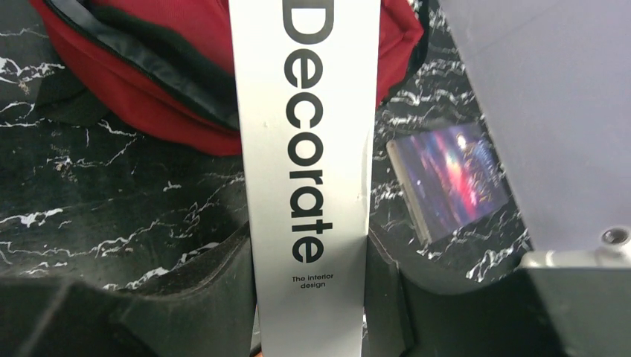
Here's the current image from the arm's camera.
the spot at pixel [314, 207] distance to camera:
11.2cm.
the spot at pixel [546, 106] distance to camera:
53.7cm.
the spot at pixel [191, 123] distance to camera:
29.8cm.
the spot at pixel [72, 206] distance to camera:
26.9cm.
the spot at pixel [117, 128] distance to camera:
30.1cm.
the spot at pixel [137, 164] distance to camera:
30.2cm.
